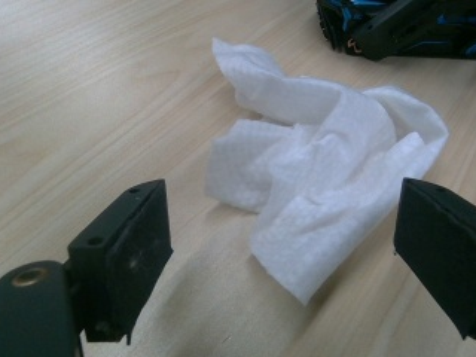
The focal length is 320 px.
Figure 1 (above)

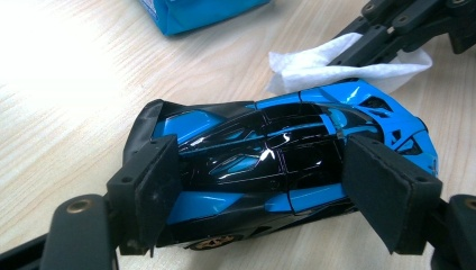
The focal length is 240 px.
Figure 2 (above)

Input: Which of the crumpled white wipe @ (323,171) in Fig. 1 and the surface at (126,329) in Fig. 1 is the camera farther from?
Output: The crumpled white wipe @ (323,171) in Fig. 1
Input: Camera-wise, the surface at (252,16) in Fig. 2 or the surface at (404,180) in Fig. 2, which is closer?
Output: The surface at (404,180) in Fig. 2
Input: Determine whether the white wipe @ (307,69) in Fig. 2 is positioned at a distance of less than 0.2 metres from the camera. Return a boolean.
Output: True
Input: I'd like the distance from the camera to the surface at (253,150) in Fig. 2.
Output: 0.093 metres
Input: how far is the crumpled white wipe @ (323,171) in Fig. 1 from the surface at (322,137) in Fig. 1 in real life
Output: 0.013 metres
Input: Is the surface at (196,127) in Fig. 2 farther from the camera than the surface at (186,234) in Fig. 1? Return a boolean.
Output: False
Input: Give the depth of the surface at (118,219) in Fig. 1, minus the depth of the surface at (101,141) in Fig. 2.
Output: -0.076 metres
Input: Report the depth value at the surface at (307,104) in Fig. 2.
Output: 0.110 metres
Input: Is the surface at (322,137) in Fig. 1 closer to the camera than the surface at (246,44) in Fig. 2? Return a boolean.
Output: True
